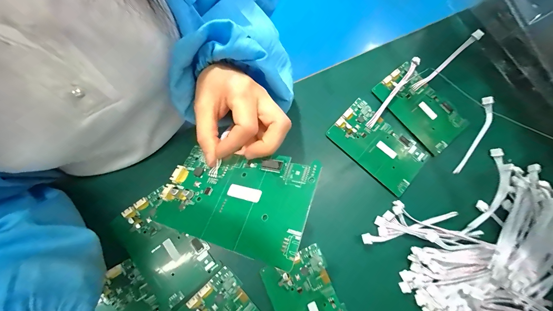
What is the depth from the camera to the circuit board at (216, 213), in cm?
19.3
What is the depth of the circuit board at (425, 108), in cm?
35.2
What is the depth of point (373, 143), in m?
0.335
